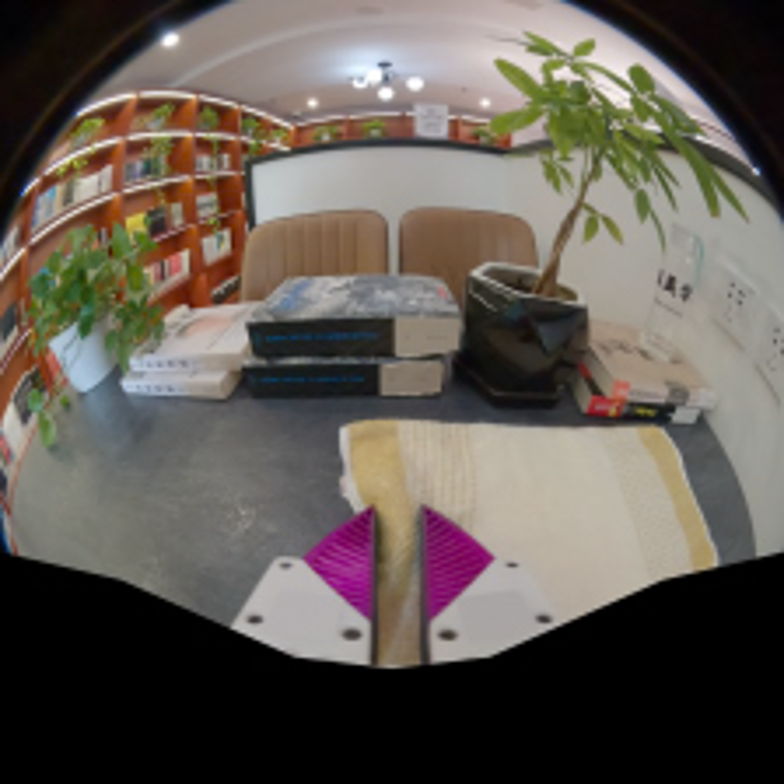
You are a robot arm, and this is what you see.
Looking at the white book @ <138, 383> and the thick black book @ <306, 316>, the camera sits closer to the thick black book.
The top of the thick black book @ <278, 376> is 39 millimetres above the table.
